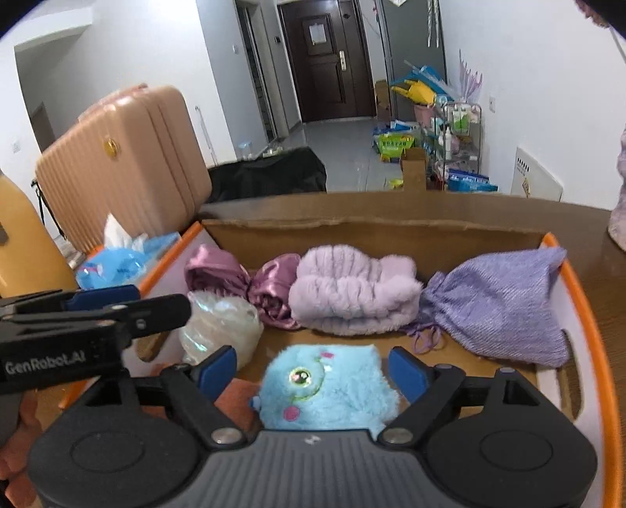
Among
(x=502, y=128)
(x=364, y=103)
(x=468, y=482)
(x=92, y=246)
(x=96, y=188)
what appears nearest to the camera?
(x=468, y=482)

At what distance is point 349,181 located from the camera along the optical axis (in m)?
2.22

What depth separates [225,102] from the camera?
7.153 ft

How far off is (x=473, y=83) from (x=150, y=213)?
1966 millimetres

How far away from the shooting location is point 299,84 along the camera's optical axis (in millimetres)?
3663

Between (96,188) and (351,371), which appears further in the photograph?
(96,188)

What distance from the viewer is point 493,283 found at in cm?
17.5

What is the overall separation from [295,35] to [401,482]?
475.8cm

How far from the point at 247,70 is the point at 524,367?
11.195 ft

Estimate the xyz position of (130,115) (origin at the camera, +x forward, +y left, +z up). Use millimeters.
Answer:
(264, 229, 208)

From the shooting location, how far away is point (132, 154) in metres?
0.29

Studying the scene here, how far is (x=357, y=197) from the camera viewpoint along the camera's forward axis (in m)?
0.40

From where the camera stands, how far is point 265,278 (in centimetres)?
24.1

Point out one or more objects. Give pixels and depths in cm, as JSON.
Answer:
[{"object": "blue plush", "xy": [328, 390], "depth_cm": 16.1}]

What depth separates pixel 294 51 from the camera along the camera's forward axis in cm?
328.2

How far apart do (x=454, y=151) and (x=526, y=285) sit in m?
1.77

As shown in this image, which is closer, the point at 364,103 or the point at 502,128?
the point at 502,128

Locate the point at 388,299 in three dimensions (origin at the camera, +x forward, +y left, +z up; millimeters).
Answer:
(205, -53, -12)
